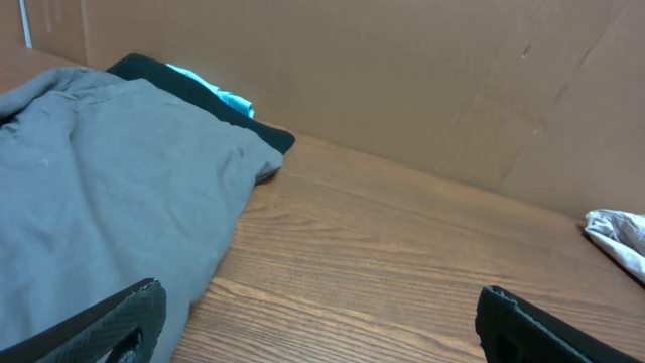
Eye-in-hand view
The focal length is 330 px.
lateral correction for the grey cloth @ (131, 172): left
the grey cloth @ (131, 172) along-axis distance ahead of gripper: 20.1 cm
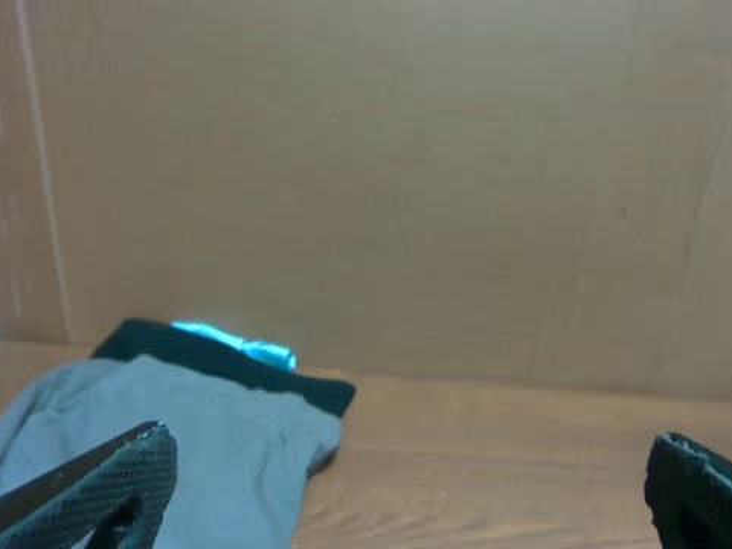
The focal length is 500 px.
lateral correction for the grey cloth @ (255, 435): left
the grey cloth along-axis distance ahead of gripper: 28.0 cm
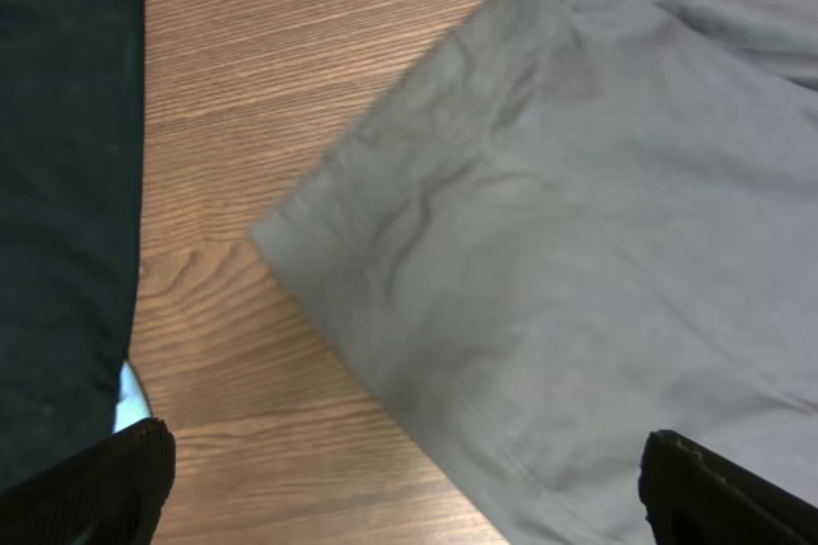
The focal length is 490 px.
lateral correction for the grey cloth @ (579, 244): right
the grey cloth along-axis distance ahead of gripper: 24.2 cm
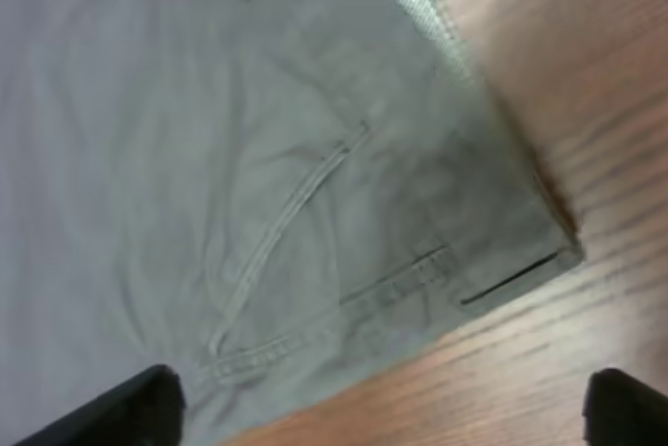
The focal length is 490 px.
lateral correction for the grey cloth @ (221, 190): left
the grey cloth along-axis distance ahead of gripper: 14.1 cm
